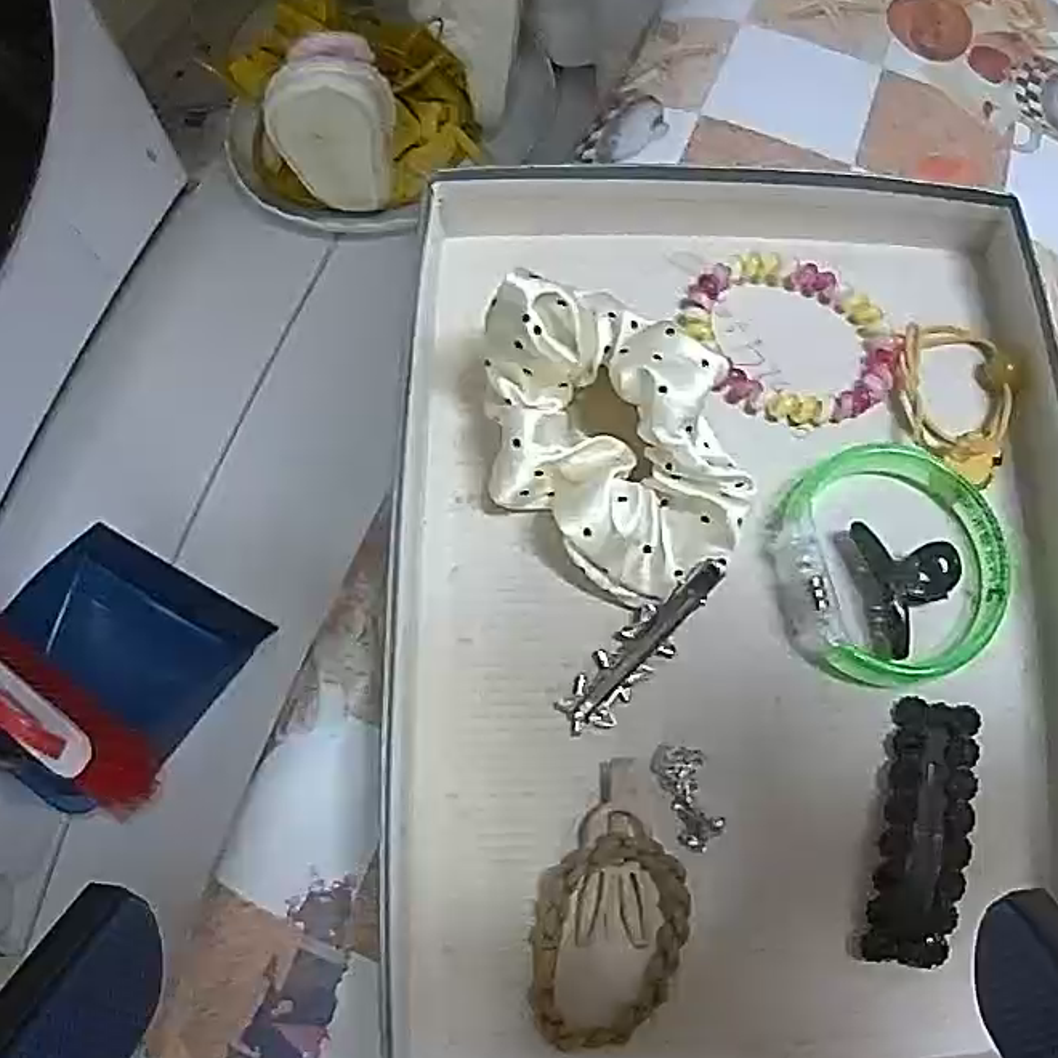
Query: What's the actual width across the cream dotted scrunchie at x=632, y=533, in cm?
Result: Around 9 centimeters
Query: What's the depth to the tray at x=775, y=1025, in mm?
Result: Around 269 millimeters
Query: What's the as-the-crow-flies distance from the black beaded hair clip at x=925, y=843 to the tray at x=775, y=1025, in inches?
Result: Around 3 inches
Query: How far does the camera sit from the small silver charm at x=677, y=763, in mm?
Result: Around 289 millimeters
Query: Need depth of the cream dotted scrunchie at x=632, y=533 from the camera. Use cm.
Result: Around 29 centimeters
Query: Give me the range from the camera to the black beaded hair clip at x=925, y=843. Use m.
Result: Around 0.28 meters
